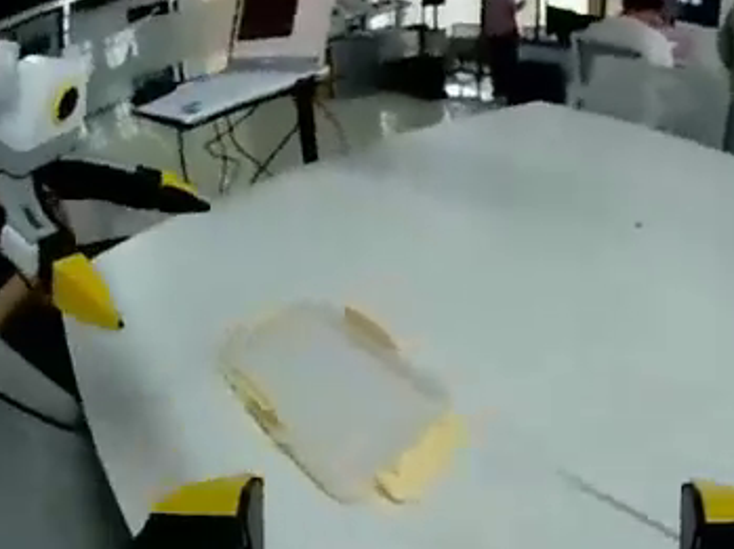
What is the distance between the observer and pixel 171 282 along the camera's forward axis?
463mm

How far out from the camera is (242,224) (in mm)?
566

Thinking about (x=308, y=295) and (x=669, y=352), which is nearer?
(x=669, y=352)

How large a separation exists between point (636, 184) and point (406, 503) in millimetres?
609

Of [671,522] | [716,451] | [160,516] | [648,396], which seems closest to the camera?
[160,516]

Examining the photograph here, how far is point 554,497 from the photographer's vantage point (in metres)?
0.218

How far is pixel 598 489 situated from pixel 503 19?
5053 millimetres

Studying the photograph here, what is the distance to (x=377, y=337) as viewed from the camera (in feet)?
1.107

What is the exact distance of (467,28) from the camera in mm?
4433

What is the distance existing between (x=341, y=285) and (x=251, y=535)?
0.341 metres

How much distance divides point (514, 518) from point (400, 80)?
539.0 centimetres

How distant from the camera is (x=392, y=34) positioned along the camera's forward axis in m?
4.778

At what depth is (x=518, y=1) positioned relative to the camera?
4.186 metres

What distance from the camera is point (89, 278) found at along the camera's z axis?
0.209 metres

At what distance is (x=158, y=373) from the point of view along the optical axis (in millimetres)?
344

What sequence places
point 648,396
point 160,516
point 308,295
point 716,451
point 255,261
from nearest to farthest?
point 160,516 < point 716,451 < point 648,396 < point 308,295 < point 255,261

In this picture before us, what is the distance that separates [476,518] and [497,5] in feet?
16.862

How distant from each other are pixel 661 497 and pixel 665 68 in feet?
4.841

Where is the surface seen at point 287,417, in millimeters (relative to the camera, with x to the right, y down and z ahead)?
(-58, 97, 295)

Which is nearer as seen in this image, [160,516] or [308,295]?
[160,516]

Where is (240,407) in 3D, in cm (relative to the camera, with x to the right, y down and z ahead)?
(-9.5, 9.4, 30.7)

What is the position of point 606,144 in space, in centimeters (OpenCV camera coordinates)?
(47.4, -27.4, 78.3)

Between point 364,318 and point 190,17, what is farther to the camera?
point 190,17
